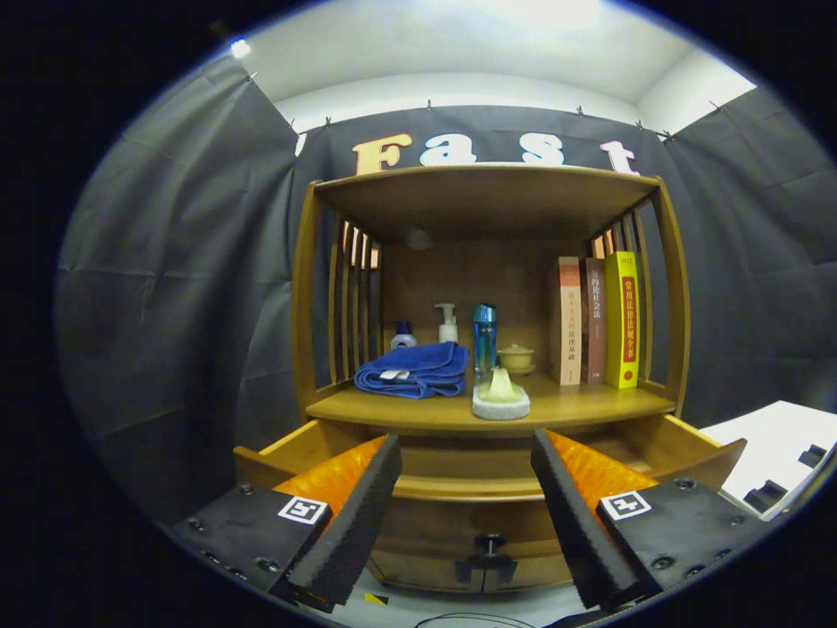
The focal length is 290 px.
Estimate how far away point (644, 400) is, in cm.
36.1
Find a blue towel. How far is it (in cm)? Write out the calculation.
Location: (414, 370)
Edge pixels: (354, 373), (465, 369)
Size in pixels = sqrt((465 - 354)^2 + (373 - 369)^2) = 111 px
Physical size ≈ 19.7 cm
Depth = focal length * physical size / size in pixels = 290 * 19.7 / 111 = 51.5 cm
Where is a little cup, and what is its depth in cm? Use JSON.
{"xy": [516, 358], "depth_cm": 61.7}
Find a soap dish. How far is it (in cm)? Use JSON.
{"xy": [501, 400], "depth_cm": 35.7}
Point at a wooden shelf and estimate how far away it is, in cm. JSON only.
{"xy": [576, 406], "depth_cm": 38.0}
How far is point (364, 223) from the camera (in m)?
0.560
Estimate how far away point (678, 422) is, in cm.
28.8
